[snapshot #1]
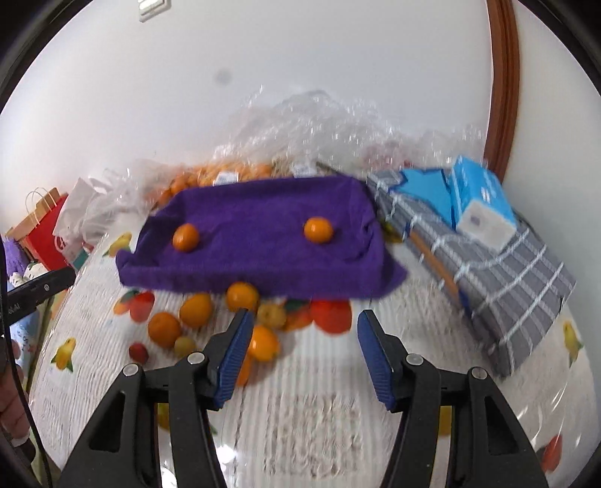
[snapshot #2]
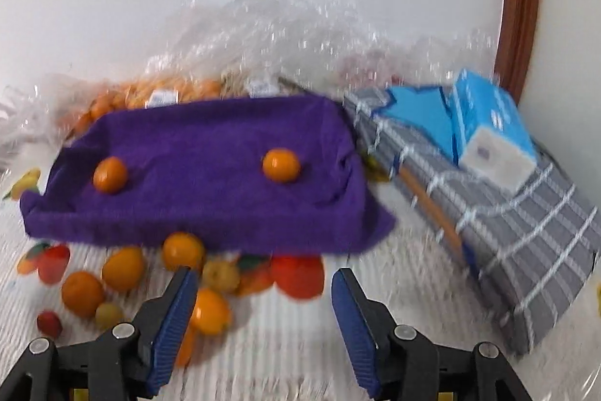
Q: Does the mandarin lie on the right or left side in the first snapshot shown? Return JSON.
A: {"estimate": "left"}
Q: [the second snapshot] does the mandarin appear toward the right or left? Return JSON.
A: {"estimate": "left"}
